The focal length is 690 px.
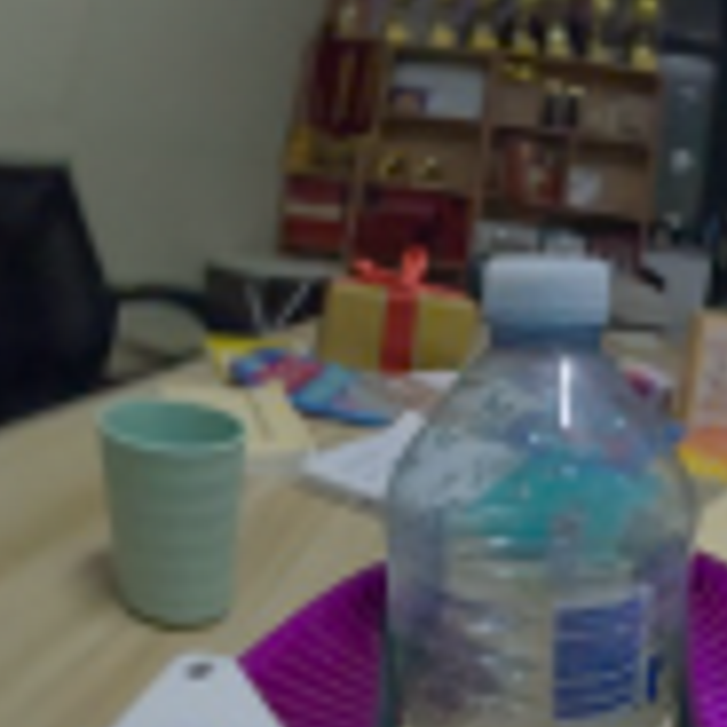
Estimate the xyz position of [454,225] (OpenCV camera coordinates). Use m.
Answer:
(0.420, -0.653, 3.210)

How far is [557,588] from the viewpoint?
0.318 feet

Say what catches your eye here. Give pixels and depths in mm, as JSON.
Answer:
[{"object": "pale green cylindrical cup", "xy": [177, 509], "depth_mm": 320}, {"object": "blue label", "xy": [596, 659], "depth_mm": 98}]

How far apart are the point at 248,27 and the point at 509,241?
1.532 metres

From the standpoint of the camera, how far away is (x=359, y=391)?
79.0 cm

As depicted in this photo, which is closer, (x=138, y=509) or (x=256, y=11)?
(x=138, y=509)

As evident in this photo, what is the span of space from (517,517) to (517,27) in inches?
134.74

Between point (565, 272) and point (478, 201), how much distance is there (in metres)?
3.183

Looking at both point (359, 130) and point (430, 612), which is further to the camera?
point (359, 130)

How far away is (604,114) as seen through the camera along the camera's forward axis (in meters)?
3.001

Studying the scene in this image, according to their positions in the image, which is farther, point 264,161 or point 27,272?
point 264,161

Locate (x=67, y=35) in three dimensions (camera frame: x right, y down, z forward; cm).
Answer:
(-97.0, -93.4, 179.8)

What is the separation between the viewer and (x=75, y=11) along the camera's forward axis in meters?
1.792

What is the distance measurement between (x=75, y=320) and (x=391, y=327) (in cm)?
109.0

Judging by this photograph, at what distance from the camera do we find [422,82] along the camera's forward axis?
319.5cm

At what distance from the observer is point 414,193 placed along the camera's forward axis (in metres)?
3.238

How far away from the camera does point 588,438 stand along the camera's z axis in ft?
0.338

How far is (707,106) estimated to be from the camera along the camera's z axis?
2.934 metres
